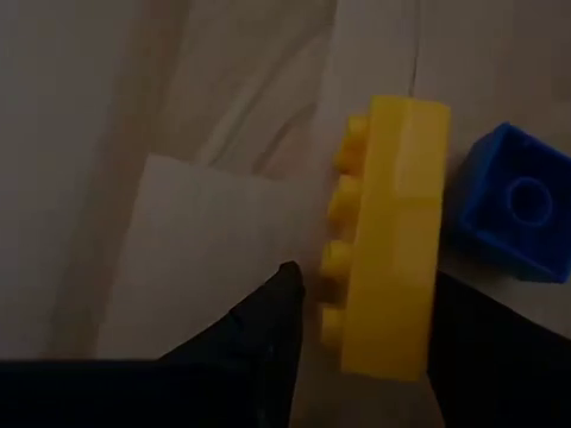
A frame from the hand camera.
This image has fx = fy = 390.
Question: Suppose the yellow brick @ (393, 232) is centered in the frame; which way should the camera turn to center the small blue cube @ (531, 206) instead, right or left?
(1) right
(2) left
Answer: (1)

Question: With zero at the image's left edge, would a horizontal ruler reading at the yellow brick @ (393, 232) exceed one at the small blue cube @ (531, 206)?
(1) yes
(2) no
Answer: (2)

